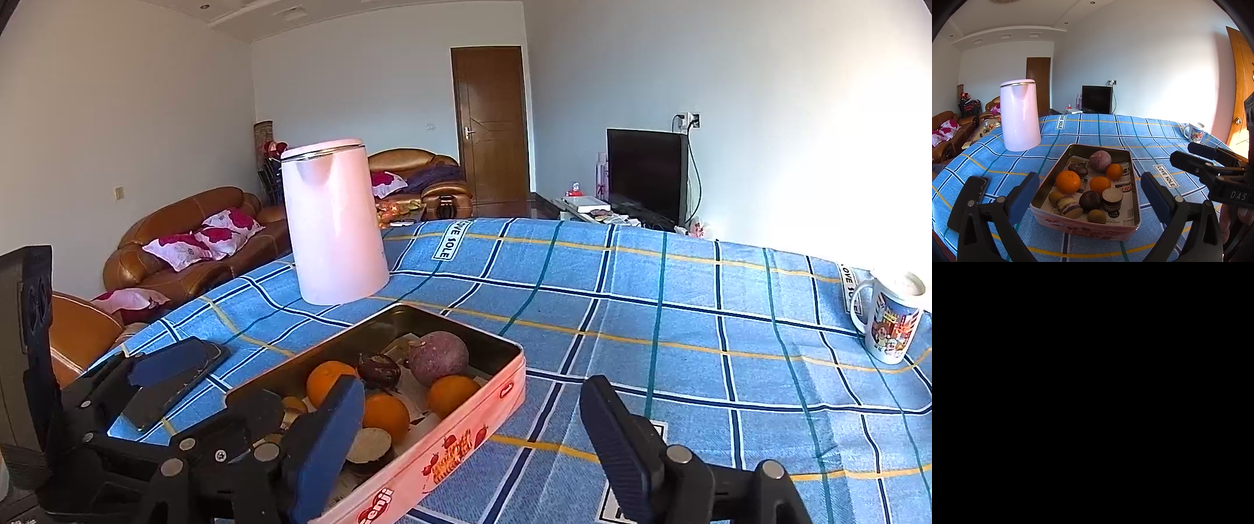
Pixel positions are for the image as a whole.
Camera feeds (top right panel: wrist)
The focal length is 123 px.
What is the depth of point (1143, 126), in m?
0.513
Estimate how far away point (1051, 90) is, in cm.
410.0
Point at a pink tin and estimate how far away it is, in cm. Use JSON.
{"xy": [1089, 227], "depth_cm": 11.8}
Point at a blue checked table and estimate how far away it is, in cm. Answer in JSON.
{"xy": [1133, 132], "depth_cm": 48.5}
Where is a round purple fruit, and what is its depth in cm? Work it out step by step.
Position in the image: (1100, 160)
Edges: (1092, 155), (1108, 167)
Span in pixels = √((1108 − 1092)² + (167 − 155)²) = 20 px
Actual span ≈ 4.2 cm
Depth = focal length × actual span ÷ span in pixels = 123 × 4.2 ÷ 20 = 25.8 cm
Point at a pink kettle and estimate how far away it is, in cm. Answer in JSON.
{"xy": [1019, 115], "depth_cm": 30.8}
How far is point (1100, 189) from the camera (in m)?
0.200
